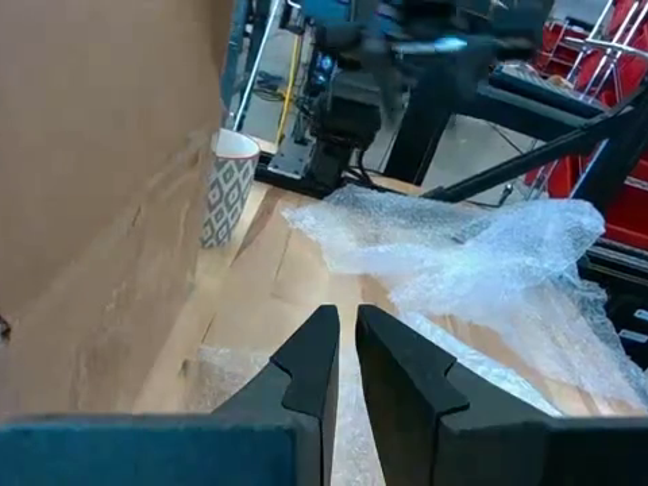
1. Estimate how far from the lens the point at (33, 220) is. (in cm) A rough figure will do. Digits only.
10
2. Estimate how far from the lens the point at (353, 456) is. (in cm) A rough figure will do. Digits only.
29
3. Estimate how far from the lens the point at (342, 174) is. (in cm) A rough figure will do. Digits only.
63
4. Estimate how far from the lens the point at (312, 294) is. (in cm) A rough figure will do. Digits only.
43
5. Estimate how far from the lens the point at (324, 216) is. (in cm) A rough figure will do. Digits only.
58
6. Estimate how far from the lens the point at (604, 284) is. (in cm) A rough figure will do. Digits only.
66
